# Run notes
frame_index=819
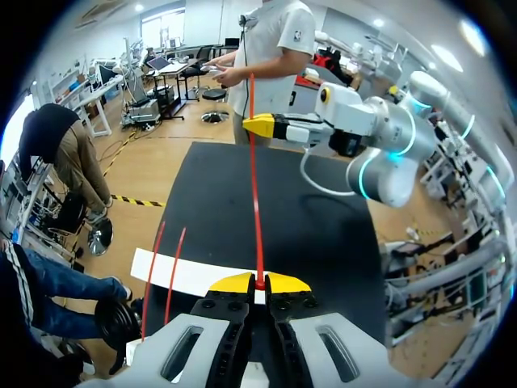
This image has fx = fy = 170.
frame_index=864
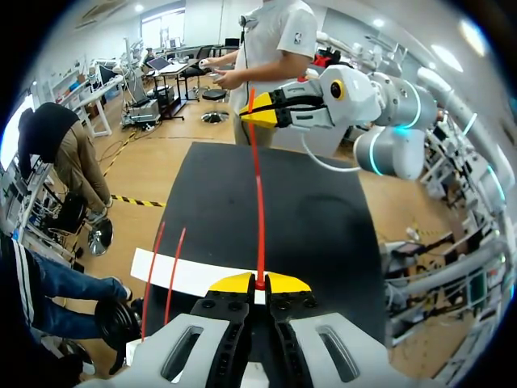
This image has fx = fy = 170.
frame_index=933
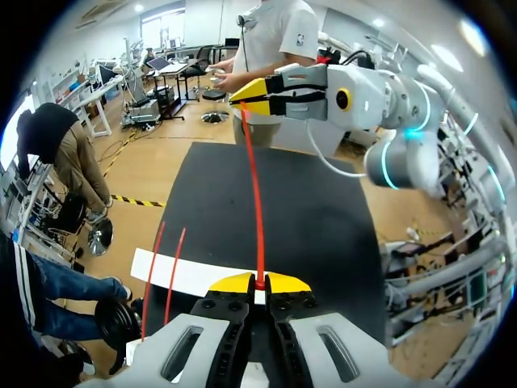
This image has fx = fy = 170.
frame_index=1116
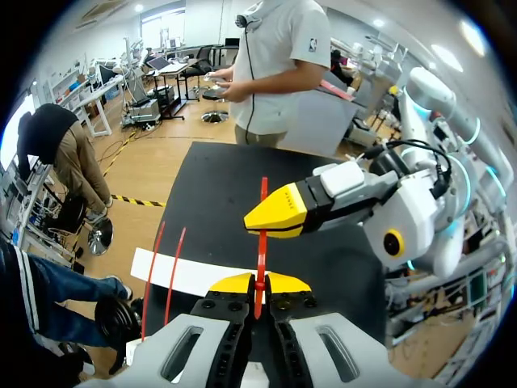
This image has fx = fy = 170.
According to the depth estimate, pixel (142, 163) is 1485 mm from the camera.
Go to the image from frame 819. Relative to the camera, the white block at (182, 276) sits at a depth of 265 mm.
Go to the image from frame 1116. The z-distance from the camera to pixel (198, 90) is 2382 mm.
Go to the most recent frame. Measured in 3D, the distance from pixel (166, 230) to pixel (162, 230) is 19 mm.
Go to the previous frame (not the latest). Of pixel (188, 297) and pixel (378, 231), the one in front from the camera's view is pixel (188, 297).
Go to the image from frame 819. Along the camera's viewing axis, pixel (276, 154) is 632 mm out.
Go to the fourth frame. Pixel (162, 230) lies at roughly 391 mm from the camera.
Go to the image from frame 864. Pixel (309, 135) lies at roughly 1694 mm from the camera.
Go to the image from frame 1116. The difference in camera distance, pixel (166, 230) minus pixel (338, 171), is 294 mm.
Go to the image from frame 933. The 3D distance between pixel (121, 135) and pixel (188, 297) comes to 2604 mm.
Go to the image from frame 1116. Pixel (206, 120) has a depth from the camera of 2008 mm.
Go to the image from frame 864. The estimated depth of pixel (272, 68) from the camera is 450 mm.
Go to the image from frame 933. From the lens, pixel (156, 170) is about 1463 mm away.
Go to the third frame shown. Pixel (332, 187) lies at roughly 579 mm from the camera.
